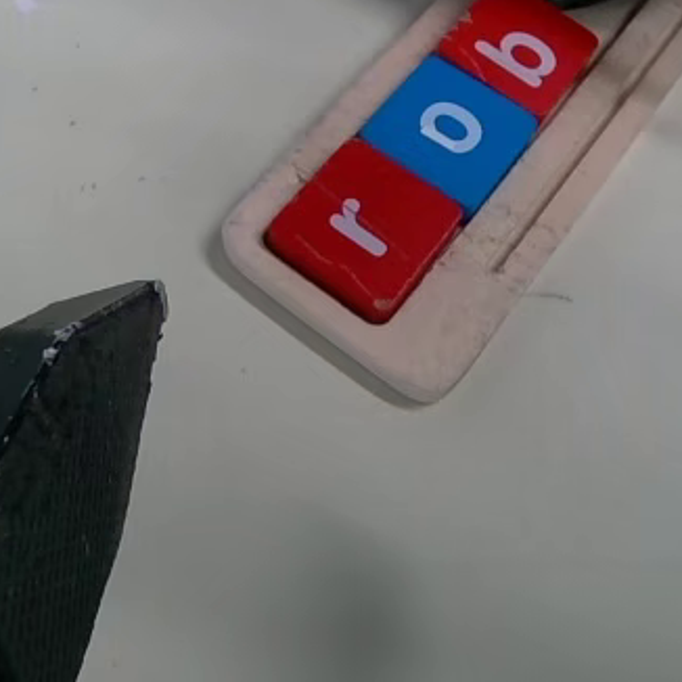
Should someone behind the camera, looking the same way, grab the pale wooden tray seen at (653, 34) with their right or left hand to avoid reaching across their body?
right
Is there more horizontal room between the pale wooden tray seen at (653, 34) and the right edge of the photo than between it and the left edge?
no
